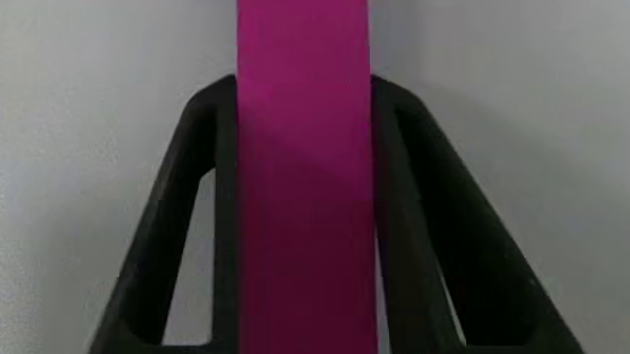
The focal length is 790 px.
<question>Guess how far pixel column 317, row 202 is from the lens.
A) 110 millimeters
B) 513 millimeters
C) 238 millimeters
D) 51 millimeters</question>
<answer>A)</answer>
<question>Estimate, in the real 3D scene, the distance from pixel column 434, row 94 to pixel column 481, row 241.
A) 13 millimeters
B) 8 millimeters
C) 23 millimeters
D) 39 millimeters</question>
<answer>D)</answer>
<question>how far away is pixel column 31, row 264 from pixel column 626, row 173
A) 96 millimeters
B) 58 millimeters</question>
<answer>A)</answer>
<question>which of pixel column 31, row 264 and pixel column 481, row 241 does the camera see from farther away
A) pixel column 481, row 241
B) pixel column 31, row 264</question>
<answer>B)</answer>
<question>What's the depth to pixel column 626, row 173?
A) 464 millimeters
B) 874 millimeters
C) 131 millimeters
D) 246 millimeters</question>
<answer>C)</answer>
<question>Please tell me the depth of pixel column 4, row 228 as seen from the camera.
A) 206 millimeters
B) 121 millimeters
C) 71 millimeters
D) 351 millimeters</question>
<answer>B)</answer>
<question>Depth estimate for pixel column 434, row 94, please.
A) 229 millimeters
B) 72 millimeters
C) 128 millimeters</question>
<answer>C)</answer>
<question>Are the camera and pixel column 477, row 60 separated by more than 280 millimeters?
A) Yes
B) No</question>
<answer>B)</answer>
